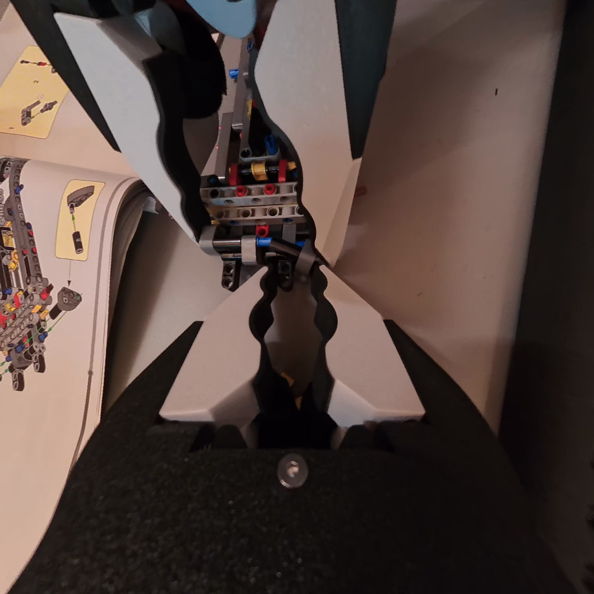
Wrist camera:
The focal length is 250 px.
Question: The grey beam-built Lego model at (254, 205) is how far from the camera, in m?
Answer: 0.141 m

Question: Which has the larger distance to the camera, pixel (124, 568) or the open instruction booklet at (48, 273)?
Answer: the open instruction booklet at (48, 273)

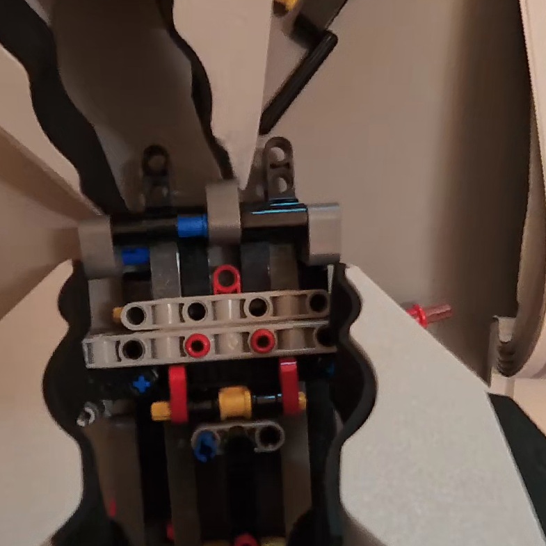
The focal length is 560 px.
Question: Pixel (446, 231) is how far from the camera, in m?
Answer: 0.166 m

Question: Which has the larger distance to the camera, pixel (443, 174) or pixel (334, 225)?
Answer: pixel (443, 174)

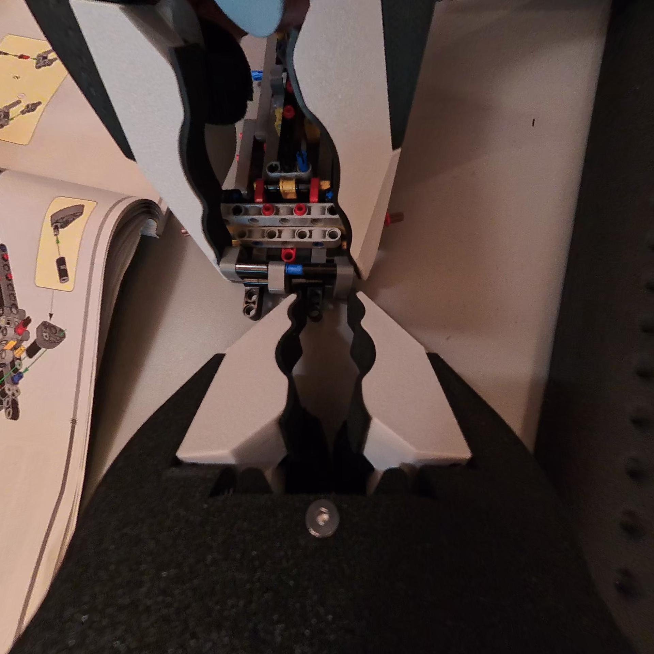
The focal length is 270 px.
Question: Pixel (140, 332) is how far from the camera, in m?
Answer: 0.151 m

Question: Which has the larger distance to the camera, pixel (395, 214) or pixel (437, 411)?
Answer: pixel (395, 214)

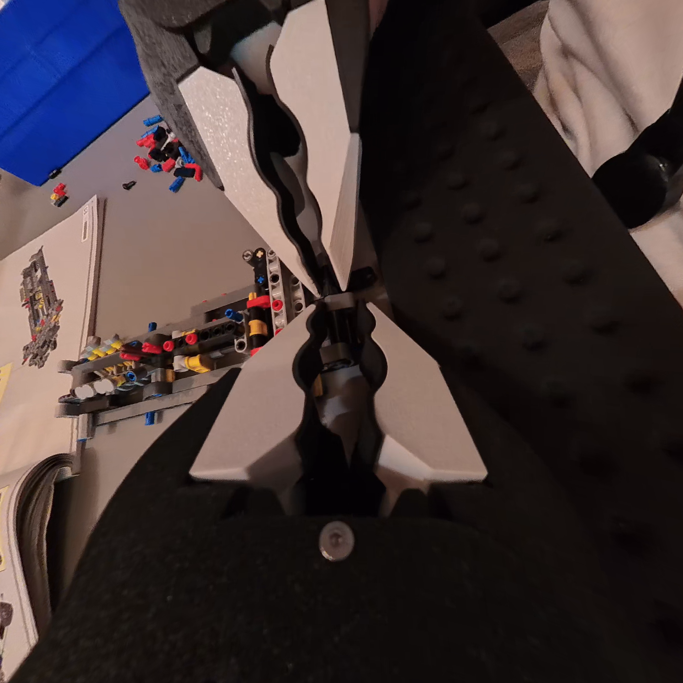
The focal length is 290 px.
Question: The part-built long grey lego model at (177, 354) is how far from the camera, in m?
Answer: 0.164 m

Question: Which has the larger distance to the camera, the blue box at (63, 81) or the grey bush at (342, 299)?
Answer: the blue box

